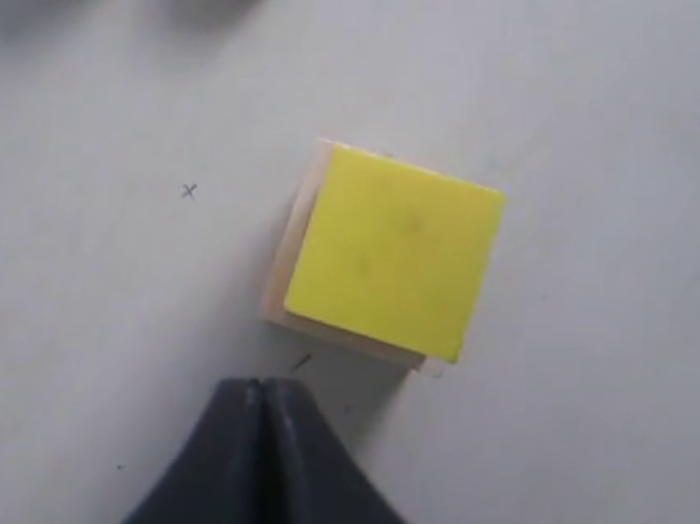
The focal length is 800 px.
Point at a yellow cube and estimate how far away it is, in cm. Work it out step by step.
Position in the image: (389, 270)
Edges: (309, 225), (480, 279)
Apparent size = √((480 − 309)² + (279 − 225)²) = 179 px
Real size ≈ 5.9 cm
Distance = focal length × real size / apparent size = 800 × 5.9 / 179 = 26.4 cm
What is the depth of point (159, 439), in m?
0.40
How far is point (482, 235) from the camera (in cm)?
26.6
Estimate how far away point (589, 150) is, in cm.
40.9
